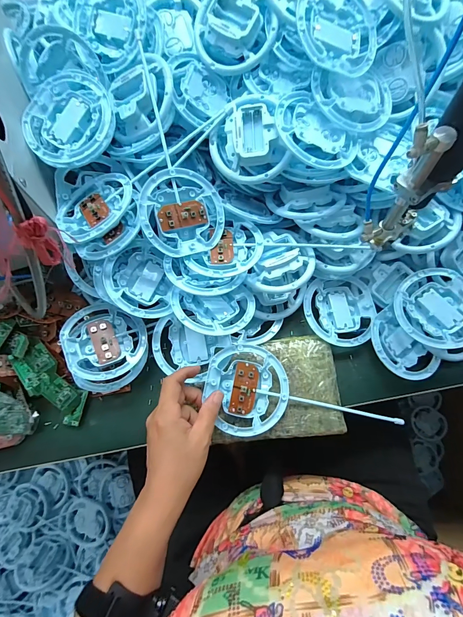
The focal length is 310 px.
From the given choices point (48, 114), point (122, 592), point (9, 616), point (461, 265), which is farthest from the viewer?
point (9, 616)

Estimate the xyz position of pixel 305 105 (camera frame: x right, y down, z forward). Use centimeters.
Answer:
(8.6, -23.8, 35.8)

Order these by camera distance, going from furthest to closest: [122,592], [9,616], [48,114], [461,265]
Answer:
[9,616]
[461,265]
[48,114]
[122,592]

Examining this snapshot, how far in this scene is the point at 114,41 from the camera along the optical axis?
0.389 metres

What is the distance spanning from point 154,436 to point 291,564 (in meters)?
0.161

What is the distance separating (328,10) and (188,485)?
0.538m

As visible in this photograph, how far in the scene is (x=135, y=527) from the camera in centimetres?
28.5

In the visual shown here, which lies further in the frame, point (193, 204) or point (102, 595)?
point (193, 204)

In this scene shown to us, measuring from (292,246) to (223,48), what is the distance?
0.840ft

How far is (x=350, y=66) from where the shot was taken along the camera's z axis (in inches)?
13.90

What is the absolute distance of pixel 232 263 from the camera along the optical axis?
1.249 ft

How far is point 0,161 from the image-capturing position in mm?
193

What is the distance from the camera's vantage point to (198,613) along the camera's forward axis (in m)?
0.199

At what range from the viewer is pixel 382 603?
18.1 cm

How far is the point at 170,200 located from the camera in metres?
0.371

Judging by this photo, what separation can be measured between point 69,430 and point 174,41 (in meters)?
0.529

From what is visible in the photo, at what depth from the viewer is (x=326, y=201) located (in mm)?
398

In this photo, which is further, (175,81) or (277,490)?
(277,490)

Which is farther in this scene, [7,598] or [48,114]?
[7,598]

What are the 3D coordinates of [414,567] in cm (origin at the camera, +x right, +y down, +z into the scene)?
(11.6, 16.4, 19.4)

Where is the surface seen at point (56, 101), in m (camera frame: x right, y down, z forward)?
(-0.208, -0.246, 0.365)

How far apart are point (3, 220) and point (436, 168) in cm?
33.4

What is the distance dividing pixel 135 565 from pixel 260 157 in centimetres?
43.6
